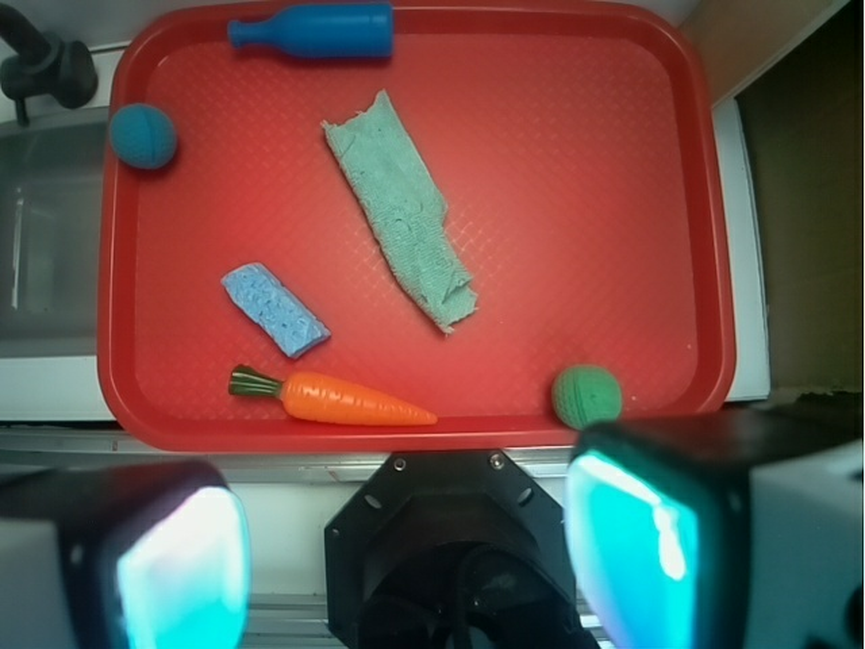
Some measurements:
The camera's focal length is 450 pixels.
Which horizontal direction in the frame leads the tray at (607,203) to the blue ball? left
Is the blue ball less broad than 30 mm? nope
